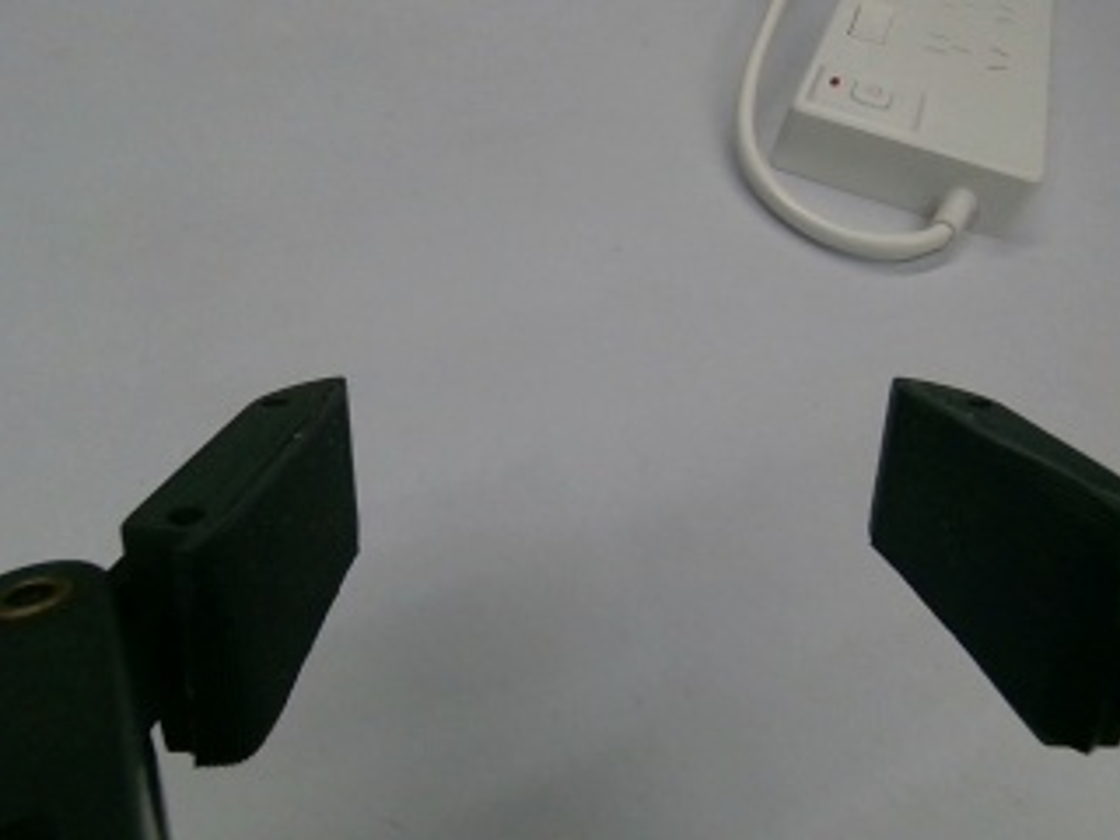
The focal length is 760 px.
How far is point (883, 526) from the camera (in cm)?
10.8
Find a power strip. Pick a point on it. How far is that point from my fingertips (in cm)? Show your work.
Where the fingertips would meet: at (635, 434), depth ≈ 11.2 cm
Power strip: at (915, 124), depth ≈ 25.8 cm
Ahead = object depth − fingertip depth = 25.8 − 11.2 = 14.6 cm
Right of the fingertips ≈ 10.9 cm
Down from the fingertips ≈ -10.3 cm
Straight-line distance = √(ahead² + right² + down²) = √(14.6² + 10.9² + (-10.3)²) = 20.9 cm
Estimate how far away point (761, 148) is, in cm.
28.5
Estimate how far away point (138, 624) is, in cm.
7.1
